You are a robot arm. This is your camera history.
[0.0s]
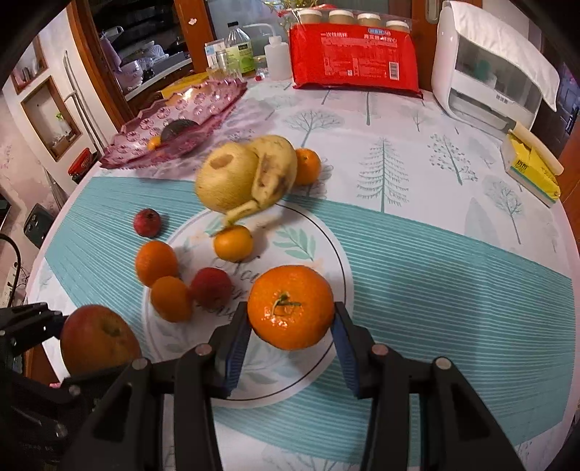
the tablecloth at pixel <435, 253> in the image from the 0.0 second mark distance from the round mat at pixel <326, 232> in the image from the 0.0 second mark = 11.0 centimeters
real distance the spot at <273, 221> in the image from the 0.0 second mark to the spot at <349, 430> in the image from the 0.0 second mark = 19.9 centimeters
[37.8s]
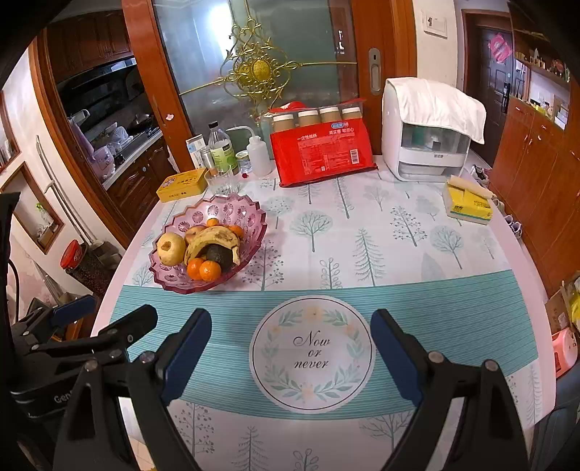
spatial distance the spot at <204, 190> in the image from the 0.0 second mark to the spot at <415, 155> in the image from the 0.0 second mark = 27.3 centimeters
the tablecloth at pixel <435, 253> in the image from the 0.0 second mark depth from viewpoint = 18.1 centimeters
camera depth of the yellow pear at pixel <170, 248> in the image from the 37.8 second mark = 40.6 centimeters
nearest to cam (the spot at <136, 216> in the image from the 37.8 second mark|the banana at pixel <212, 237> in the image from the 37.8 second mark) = the banana at pixel <212, 237> in the image from the 37.8 second mark
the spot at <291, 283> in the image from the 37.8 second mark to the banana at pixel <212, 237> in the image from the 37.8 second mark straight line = 17.5 centimeters
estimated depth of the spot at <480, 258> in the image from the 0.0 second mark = 17.0 centimeters
